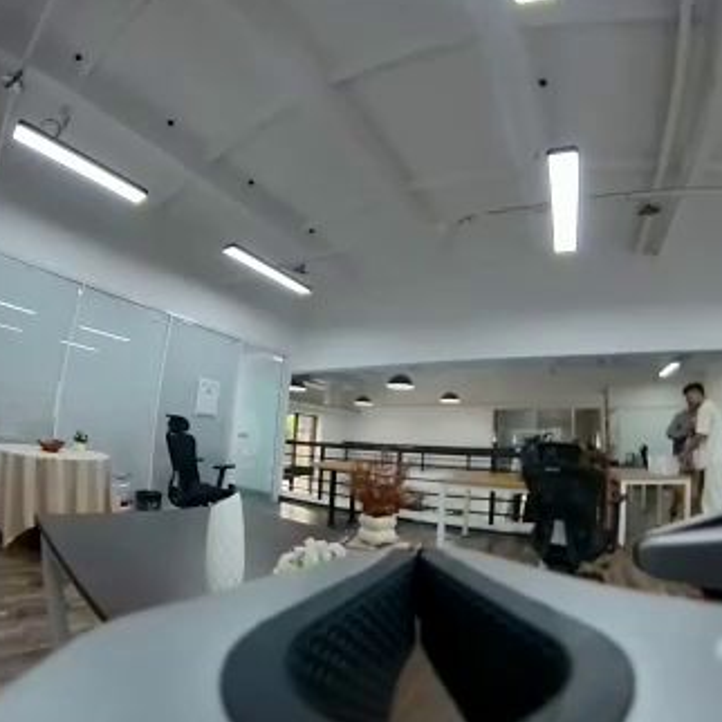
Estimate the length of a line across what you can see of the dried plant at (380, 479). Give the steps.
True size ~ 16.9 cm
Edges: (380, 456), (380, 516)
Size in pixels = 516 - 456 = 60 px
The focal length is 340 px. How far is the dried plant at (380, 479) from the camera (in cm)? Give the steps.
Depth = focal length * true size / size in pixels = 340 * 16.9 / 60 = 95.8 cm
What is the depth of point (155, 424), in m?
3.338
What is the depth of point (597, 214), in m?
3.189
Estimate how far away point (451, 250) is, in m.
4.468
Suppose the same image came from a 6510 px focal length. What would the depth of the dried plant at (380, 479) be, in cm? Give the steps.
Depth = focal length * true size / size in pixels = 6510 * 16.9 / 60 = 1833.6 cm
